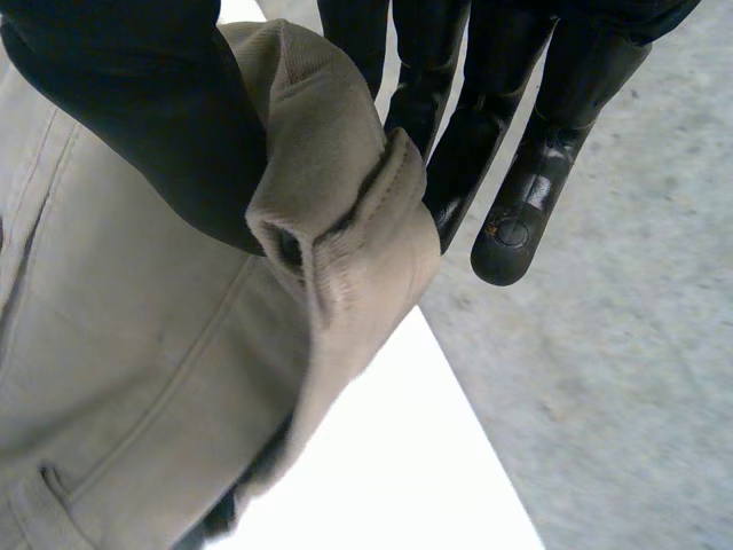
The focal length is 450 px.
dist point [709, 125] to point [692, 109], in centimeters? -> Approx. 2.9 cm.
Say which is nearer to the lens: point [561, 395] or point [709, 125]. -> Point [709, 125].
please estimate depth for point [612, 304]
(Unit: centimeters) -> Approx. 62.7 cm.
